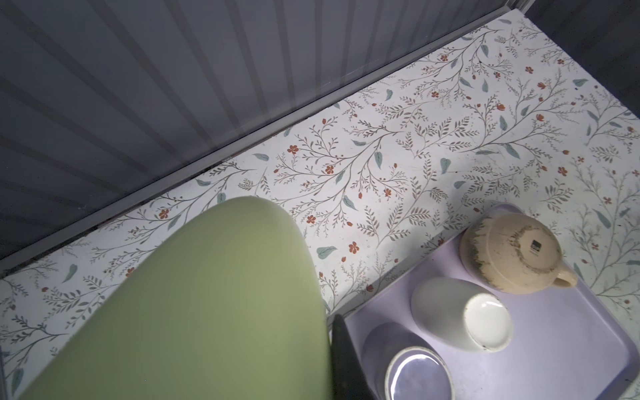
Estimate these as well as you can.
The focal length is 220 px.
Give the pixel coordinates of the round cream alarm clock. I don't see a round cream alarm clock.
I'd like the distance from the camera to the upside-down beige mug. [inches] About 10.7 inches.
How long would a straight line from the spot at (510, 32) to the spot at (276, 84) be (inches)? Roughly 20.8 inches in a straight line.
